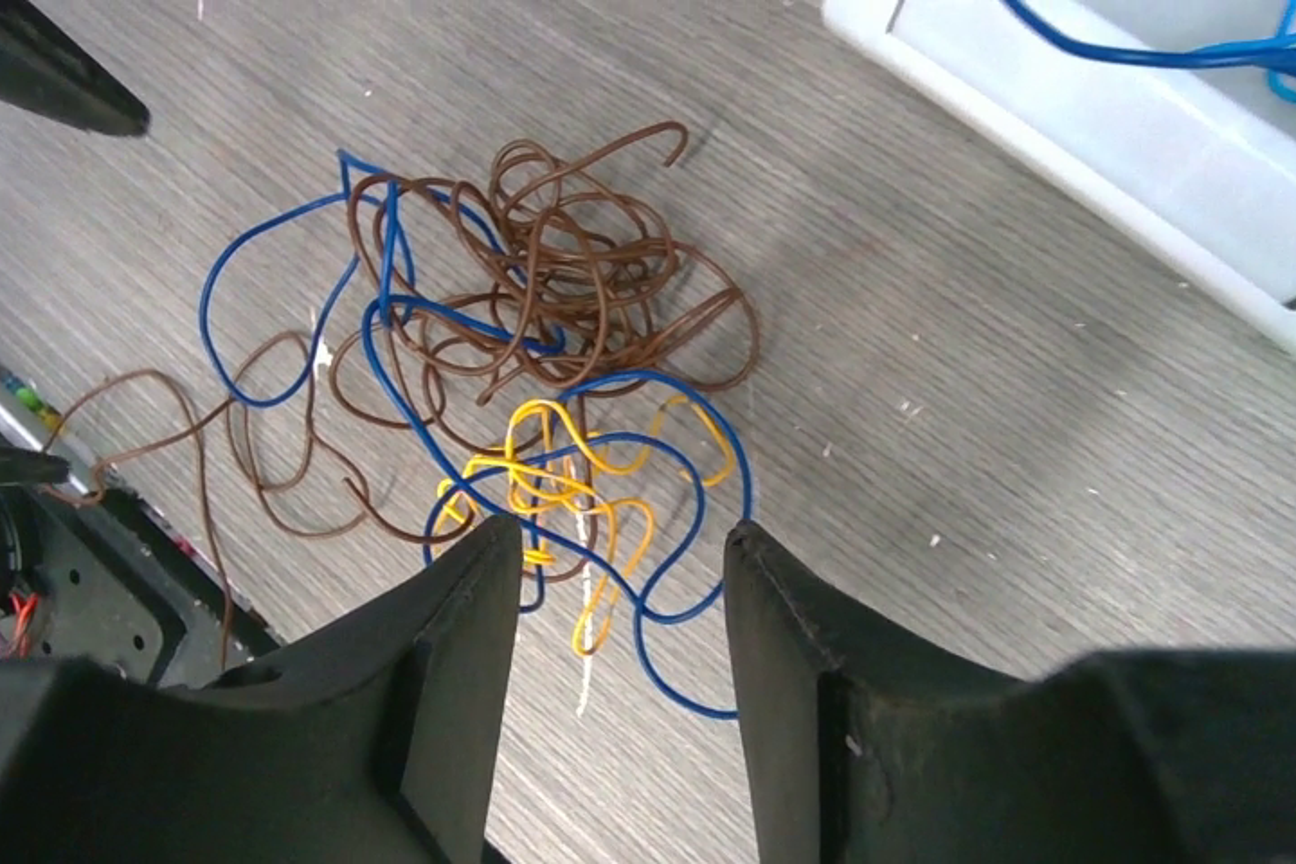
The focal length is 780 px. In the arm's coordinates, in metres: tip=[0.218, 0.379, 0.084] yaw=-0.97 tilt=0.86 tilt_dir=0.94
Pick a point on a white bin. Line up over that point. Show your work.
White bin: pixel (1250, 180)
Spot straight below the gripper: (714, 489)
Gap right in the image ≈ 0.105 m
Gap up in the image ≈ 0.063 m
Image right, in the arm's axes = (cos(yaw), sin(yaw)) = (cos(-0.97), sin(-0.97)) = (0.565, -0.825)
Image up, in the arm's axes = (-sin(yaw), cos(yaw)) = (0.825, 0.565)
Move = gap right × image right + gap up × image up = 0.105 × (0.565, -0.825) + 0.063 × (0.825, 0.565) = (0.111, -0.051) m
Goal = tip + move = (0.218, 0.379) + (0.111, -0.051) = (0.329, 0.328) m
Distance to move = √(0.111² + (-0.051)²) = 0.122 m
Lined up before the move (within 0.02 m)? 0.122 ≥ 0.02, so no
